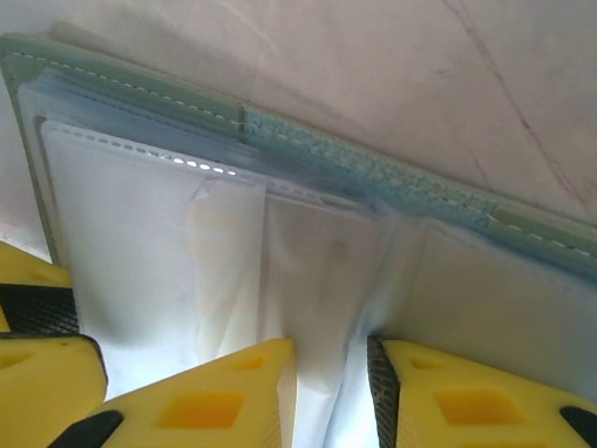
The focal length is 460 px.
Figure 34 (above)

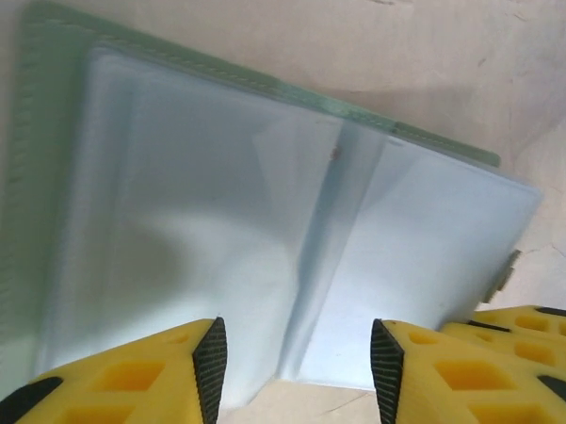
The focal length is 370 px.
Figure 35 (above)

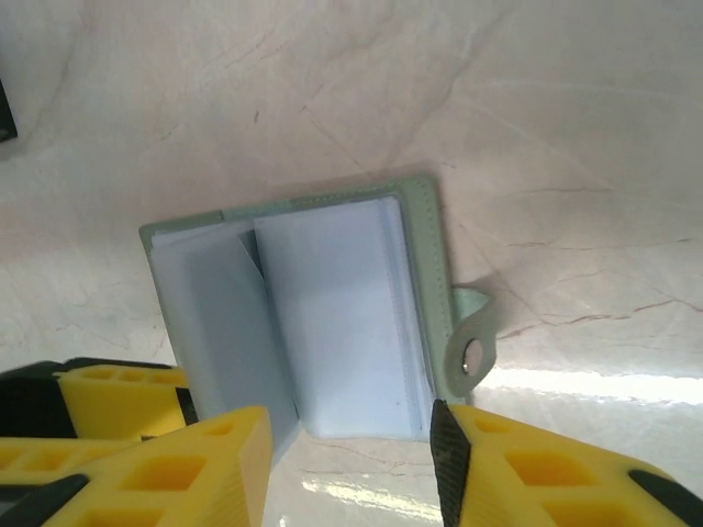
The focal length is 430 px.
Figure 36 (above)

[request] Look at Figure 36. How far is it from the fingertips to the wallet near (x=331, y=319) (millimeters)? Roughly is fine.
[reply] Approximately 76mm.
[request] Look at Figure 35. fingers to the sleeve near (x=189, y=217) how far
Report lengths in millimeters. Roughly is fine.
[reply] 43mm.
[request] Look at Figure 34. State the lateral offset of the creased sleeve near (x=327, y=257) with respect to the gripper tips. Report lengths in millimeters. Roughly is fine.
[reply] Close to 2mm left.
